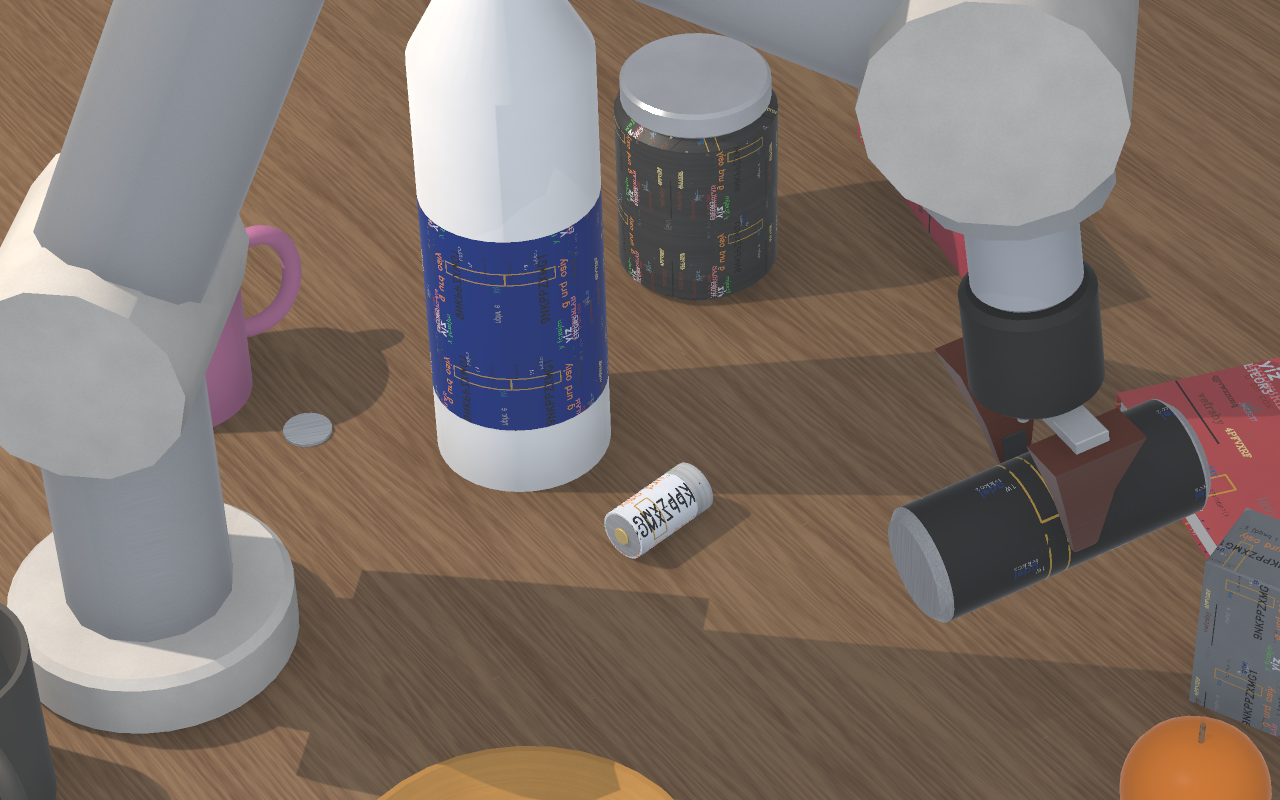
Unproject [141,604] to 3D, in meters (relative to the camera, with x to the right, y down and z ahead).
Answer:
(-0.226, 0.093, 1.474)

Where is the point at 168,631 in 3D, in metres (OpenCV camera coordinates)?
(-0.216, 0.106, 1.489)

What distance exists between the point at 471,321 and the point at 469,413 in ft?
0.195

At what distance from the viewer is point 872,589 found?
155.5cm

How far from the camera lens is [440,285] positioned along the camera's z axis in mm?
1552

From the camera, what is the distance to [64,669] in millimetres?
1478

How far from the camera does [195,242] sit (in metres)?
1.346

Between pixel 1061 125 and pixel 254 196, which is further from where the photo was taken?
pixel 254 196

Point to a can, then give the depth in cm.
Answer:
(1023,526), 137.3 cm

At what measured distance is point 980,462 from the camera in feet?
5.327

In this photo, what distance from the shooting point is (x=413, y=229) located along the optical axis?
1.785 m

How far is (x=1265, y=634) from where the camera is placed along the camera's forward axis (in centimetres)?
144.0

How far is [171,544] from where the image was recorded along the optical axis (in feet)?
4.782

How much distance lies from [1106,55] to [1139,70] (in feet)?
2.327

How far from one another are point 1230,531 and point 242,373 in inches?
20.36

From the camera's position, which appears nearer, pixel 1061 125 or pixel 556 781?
pixel 1061 125

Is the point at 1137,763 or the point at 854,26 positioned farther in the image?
the point at 1137,763

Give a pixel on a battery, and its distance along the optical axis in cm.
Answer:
(658,510), 156.7 cm

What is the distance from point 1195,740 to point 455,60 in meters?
0.445
